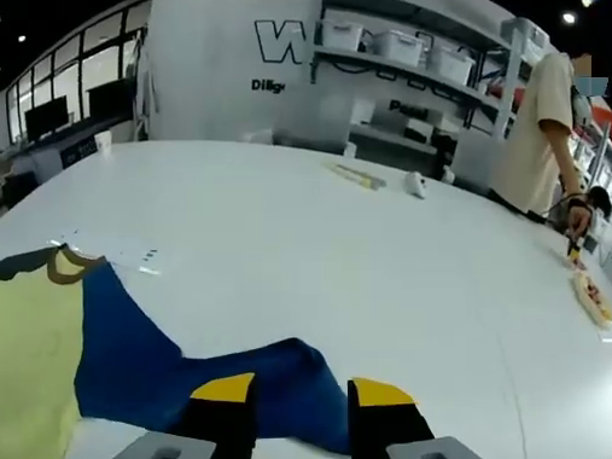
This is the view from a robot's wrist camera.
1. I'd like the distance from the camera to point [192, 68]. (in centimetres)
198.2 centimetres
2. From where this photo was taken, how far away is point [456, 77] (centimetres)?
142.2 centimetres
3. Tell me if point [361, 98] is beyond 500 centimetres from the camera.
no
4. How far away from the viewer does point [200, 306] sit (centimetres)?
25.6 centimetres
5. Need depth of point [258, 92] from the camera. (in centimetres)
219.9 centimetres
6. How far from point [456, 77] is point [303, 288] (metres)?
2.016 metres
